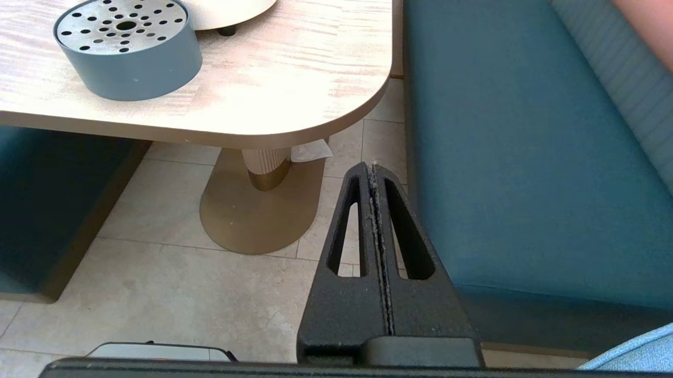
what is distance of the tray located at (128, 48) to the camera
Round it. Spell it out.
Thirty centimetres.
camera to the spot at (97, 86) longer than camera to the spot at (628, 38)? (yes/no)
No.
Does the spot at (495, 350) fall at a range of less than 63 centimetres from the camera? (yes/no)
No.
